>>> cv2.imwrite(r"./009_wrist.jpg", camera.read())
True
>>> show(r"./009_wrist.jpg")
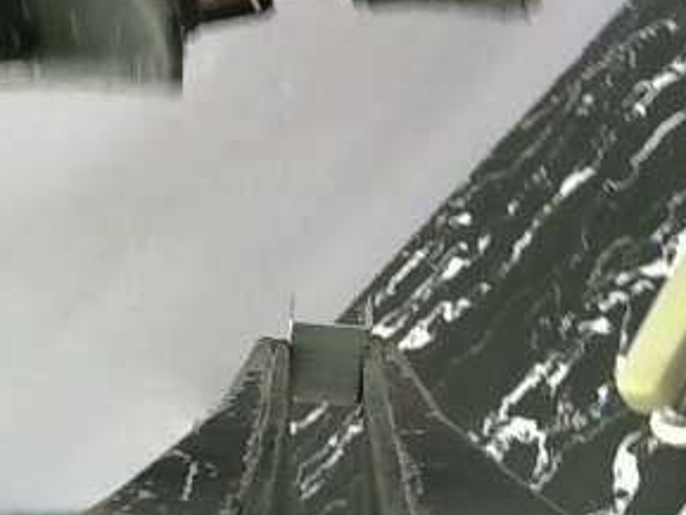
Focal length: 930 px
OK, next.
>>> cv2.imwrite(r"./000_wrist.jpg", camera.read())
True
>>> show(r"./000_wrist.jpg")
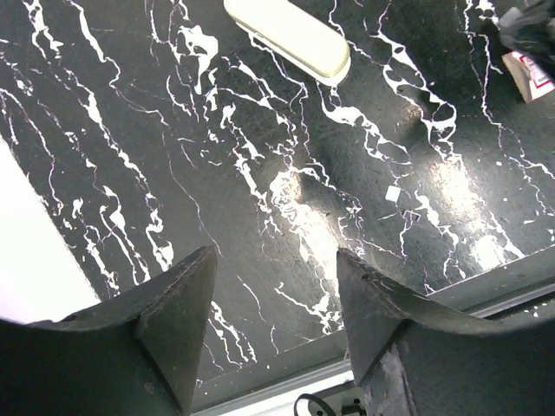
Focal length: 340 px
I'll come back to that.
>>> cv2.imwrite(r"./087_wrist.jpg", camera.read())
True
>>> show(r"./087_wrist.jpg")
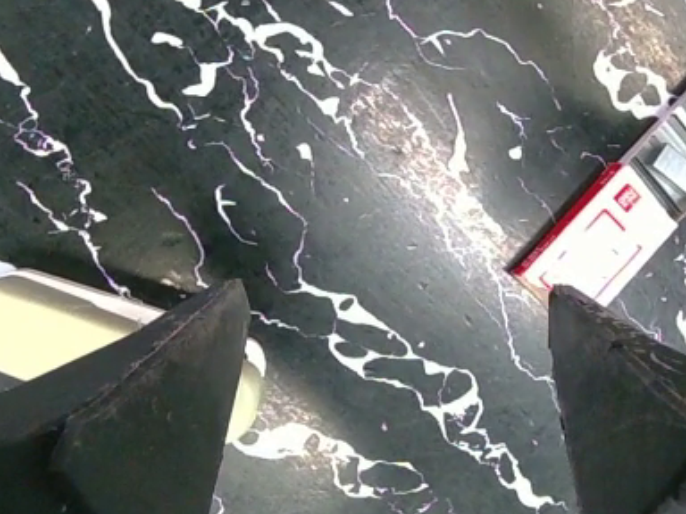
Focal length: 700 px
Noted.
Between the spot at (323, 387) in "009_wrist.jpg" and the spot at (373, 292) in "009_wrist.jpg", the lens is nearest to the spot at (323, 387) in "009_wrist.jpg".
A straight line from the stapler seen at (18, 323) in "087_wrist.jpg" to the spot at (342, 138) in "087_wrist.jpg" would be 0.136 metres long.
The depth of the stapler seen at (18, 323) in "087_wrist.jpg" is 0.241 metres.
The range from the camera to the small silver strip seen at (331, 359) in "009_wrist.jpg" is 0.147 metres.
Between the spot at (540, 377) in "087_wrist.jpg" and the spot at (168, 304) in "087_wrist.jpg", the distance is 0.165 metres.
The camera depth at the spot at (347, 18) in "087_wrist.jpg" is 0.278 metres.
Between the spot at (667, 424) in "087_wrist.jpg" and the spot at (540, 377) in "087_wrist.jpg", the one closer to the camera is the spot at (667, 424) in "087_wrist.jpg".
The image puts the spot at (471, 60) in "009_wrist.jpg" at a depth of 0.775 metres.
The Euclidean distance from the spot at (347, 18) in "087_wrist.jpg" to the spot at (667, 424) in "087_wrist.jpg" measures 0.232 metres.
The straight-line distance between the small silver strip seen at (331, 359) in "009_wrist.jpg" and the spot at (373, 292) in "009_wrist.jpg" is 0.613 metres.
